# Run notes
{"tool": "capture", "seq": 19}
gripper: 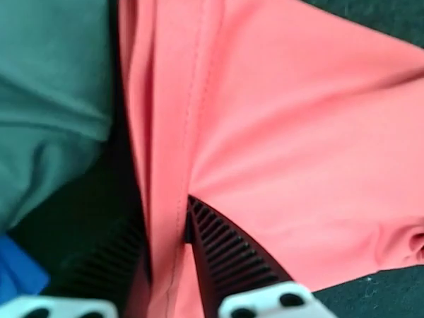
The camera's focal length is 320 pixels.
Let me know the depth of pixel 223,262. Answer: Pixel 223,262 lies at roughly 9.4 centimetres from the camera.
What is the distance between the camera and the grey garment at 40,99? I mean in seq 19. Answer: The grey garment at 40,99 lies at roughly 10.6 centimetres from the camera.
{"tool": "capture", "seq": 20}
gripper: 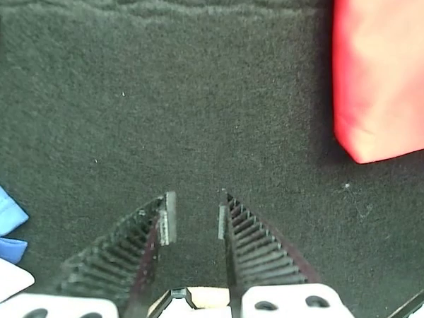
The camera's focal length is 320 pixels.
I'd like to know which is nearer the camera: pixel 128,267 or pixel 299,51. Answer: Out of pixel 128,267 and pixel 299,51, closest to the camera is pixel 128,267.
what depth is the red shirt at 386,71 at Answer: The estimated depth of the red shirt at 386,71 from the camera is 17.0 centimetres.
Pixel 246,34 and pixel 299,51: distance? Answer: The real-world distance between pixel 246,34 and pixel 299,51 is approximately 3.1 centimetres.
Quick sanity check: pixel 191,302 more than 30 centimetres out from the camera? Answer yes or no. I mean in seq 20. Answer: No.
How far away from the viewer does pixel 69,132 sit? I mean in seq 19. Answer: From the look of it, pixel 69,132 is 11.8 centimetres from the camera.
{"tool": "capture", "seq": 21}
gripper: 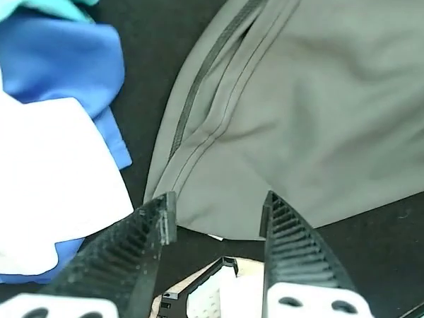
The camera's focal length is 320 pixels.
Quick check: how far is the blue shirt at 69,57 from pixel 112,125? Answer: The vector from the blue shirt at 69,57 to pixel 112,125 has a length of 5.0 centimetres.
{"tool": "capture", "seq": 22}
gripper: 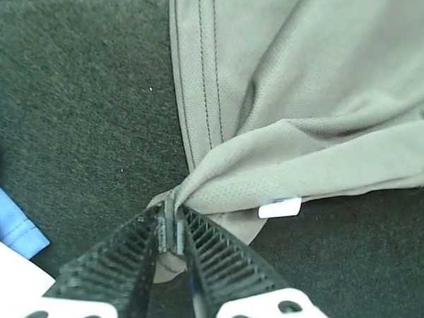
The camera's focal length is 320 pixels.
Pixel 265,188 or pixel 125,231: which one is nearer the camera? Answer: The nearer to the camera, of pixel 265,188 and pixel 125,231, is pixel 125,231.
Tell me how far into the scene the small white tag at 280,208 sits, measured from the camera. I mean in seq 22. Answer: The image puts the small white tag at 280,208 at a depth of 15.1 centimetres.
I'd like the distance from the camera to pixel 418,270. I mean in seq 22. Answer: The z-distance from the camera to pixel 418,270 is 19.4 centimetres.
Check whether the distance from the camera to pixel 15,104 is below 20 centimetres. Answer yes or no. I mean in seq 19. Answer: Yes.
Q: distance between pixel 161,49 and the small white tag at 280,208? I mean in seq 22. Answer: A straight line from pixel 161,49 to the small white tag at 280,208 would be 9.4 centimetres long.
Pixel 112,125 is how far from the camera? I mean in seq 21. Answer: From the look of it, pixel 112,125 is 21.8 centimetres from the camera.
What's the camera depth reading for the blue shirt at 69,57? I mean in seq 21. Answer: Looking through the camera, the blue shirt at 69,57 is about 19.3 centimetres away.
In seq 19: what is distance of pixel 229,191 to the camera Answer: Measured from the camera, pixel 229,191 is 14.3 centimetres away.
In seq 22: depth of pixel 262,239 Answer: The depth at pixel 262,239 is 18.5 centimetres.
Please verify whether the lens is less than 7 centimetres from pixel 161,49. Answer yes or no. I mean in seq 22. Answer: No.
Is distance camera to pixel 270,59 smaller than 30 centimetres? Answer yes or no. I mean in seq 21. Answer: Yes.
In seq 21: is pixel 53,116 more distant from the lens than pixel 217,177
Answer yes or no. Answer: No.
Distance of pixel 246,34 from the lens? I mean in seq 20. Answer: The depth at pixel 246,34 is 17.0 centimetres.
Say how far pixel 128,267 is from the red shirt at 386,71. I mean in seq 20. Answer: Going straight from pixel 128,267 to the red shirt at 386,71 covers 15.9 centimetres.
